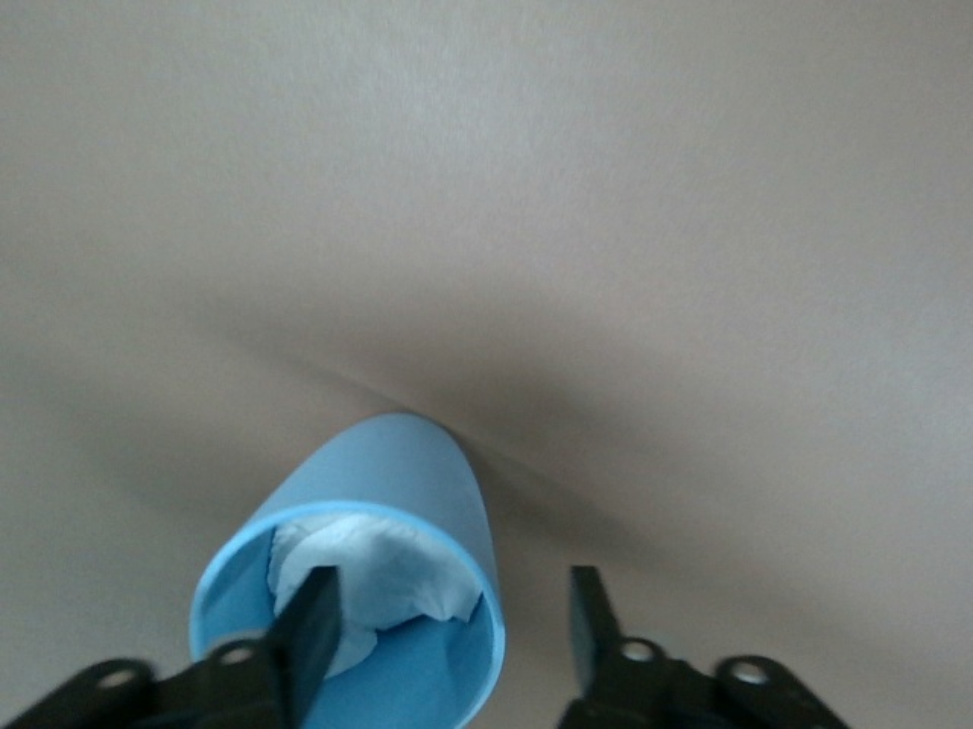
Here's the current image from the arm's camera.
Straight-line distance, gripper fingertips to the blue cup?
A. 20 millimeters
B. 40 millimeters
B. 40 millimeters
